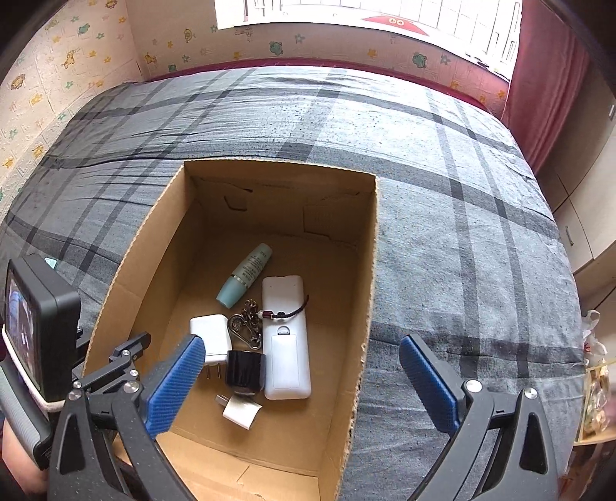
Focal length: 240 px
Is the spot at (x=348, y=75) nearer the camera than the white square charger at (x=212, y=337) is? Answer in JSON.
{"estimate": false}
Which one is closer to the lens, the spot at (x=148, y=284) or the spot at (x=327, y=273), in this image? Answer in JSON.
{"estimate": "spot at (x=148, y=284)"}
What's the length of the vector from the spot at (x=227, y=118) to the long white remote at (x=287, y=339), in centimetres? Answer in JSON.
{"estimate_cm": 53.6}
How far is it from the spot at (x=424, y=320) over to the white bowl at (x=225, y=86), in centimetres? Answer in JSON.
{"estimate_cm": null}
